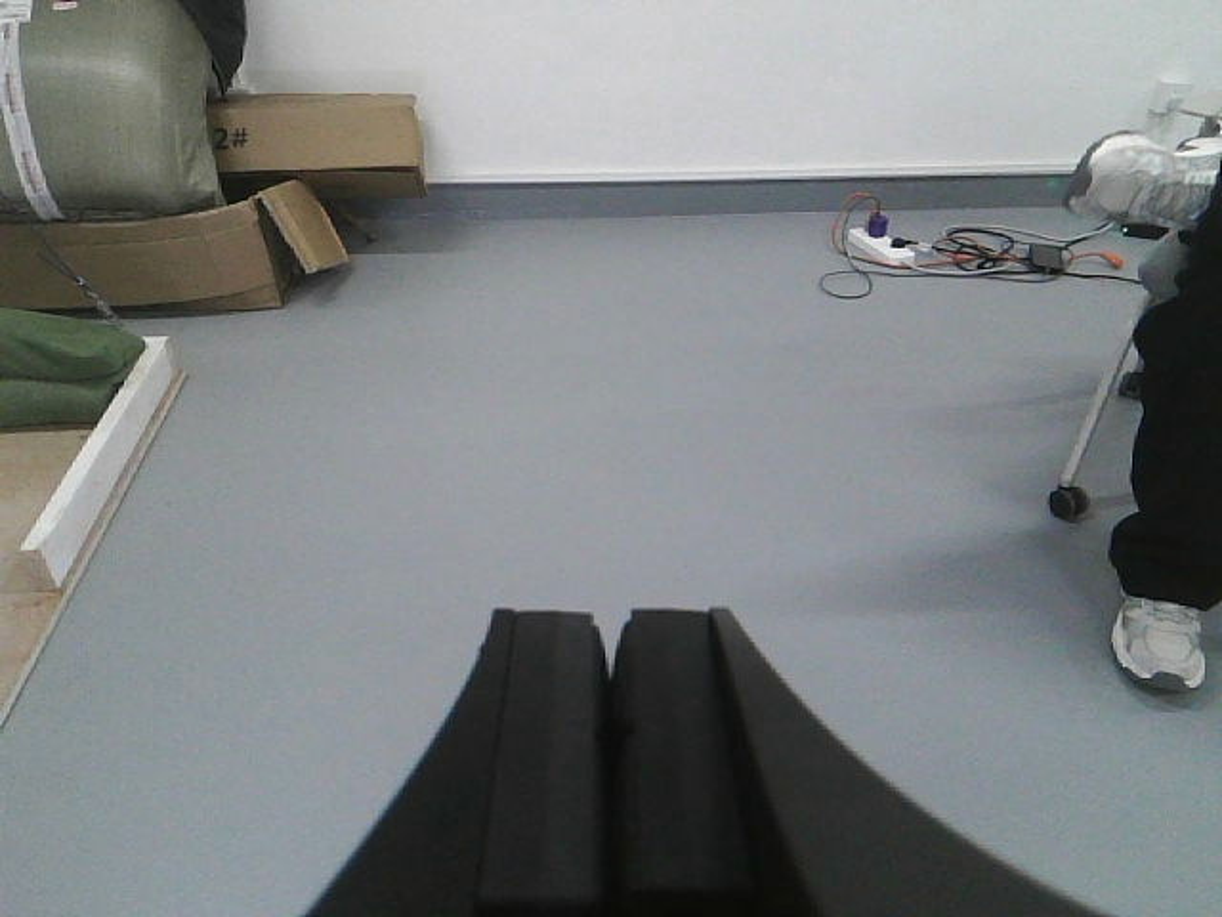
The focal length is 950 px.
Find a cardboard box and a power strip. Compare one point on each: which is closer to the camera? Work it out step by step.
Cardboard box: pixel (350, 144), depth: about 231.9 cm
Power strip: pixel (863, 247), depth: about 257.0 cm
Depths: 231.9 < 257.0
Answer: cardboard box
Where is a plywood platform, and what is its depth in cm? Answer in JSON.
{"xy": [65, 478], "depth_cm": 151.8}
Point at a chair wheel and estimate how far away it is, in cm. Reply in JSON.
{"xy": [1066, 501], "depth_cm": 160.9}
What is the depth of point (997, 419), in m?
1.893
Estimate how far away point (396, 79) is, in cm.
252.6
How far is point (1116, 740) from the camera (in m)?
1.237
